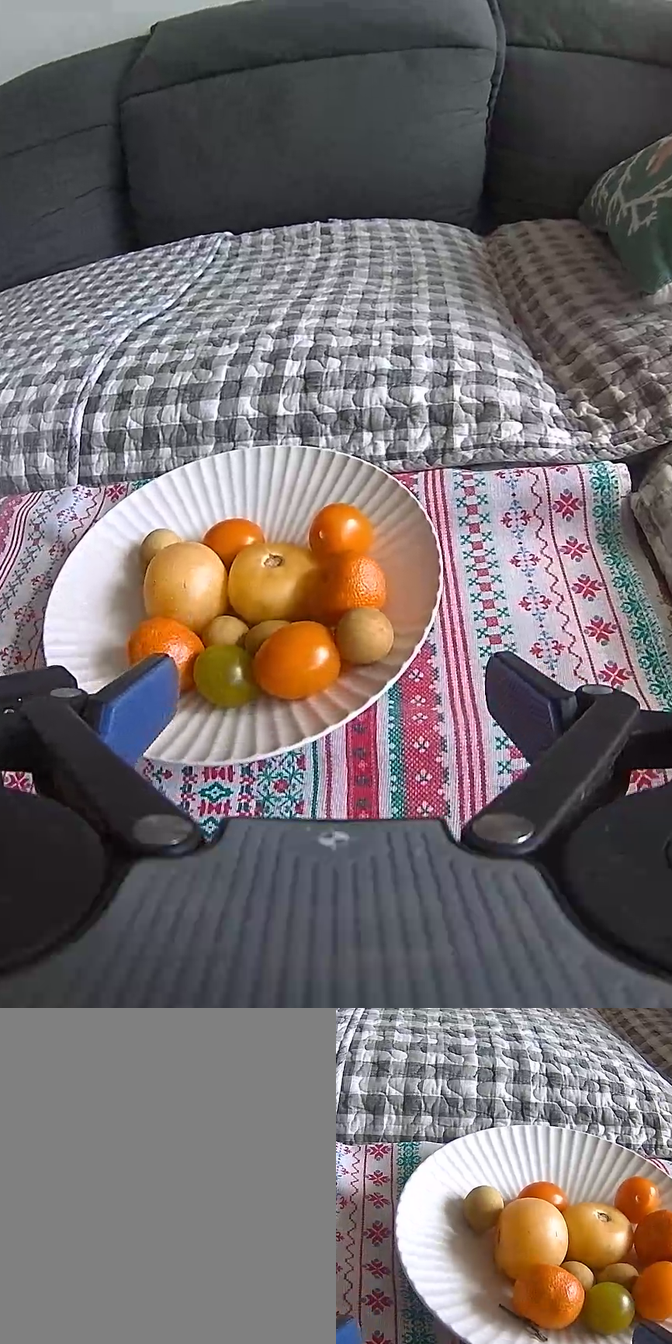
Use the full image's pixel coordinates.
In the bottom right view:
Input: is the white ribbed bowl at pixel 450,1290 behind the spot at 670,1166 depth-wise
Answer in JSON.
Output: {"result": false}
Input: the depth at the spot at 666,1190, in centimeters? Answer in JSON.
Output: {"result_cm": 32.3}
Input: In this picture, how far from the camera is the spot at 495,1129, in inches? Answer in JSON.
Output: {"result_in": 13.3}
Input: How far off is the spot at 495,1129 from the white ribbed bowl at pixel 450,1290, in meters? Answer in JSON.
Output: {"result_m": 0.143}
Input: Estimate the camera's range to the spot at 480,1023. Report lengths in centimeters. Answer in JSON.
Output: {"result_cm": 45.6}
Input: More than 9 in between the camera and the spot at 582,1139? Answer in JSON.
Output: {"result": true}
